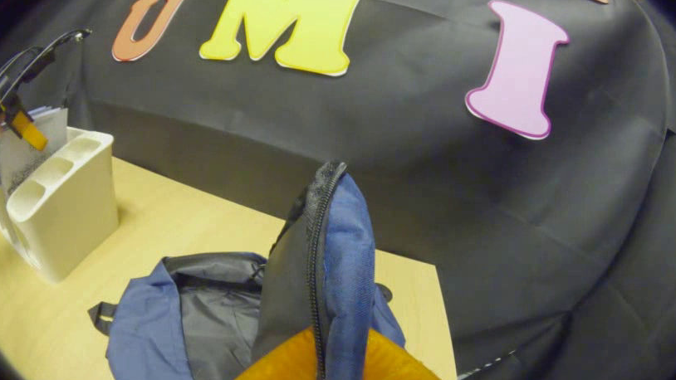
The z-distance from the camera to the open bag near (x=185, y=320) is 26.8 cm.
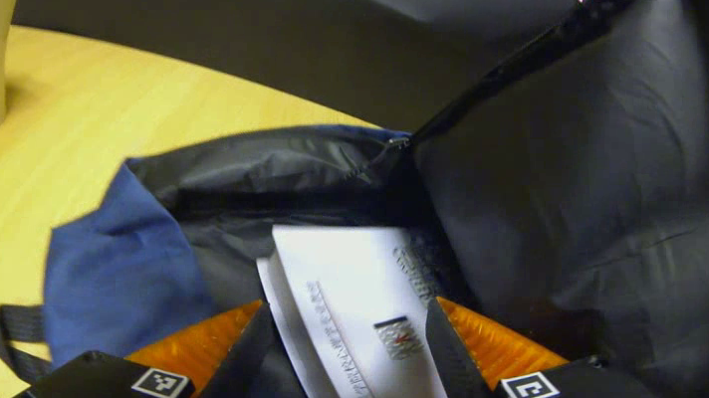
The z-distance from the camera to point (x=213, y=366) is 8.6 cm.
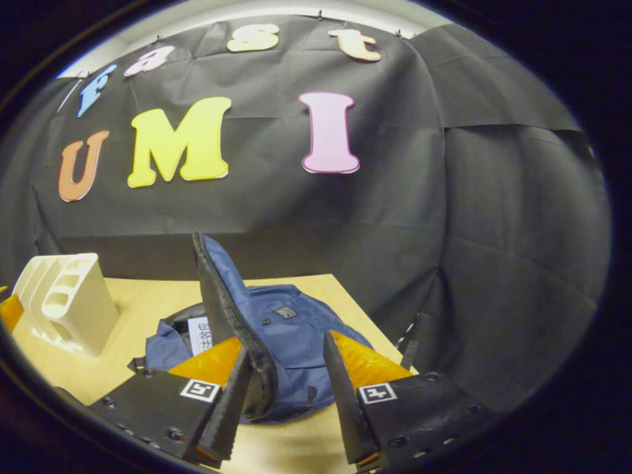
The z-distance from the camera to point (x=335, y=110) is 52.7 cm.
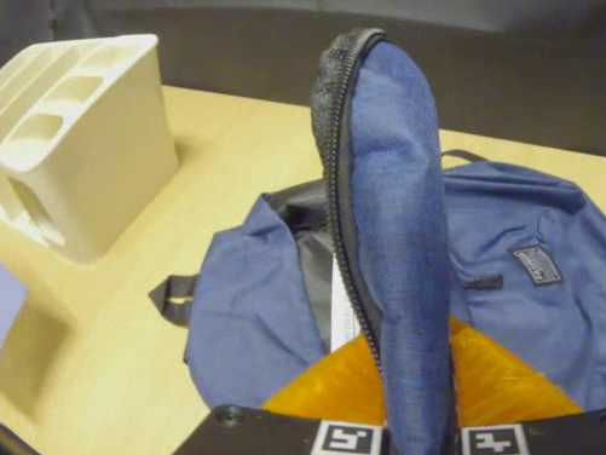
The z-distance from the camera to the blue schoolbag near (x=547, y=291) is 24.0 cm.
